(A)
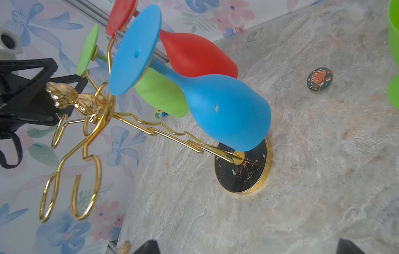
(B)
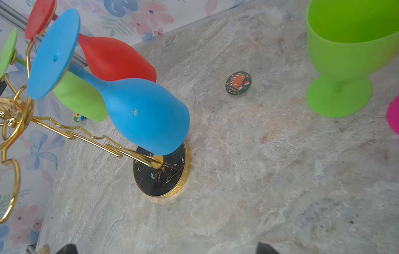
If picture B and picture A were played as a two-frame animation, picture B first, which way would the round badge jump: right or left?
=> right
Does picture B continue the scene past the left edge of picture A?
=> no
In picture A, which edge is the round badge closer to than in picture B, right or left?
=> right
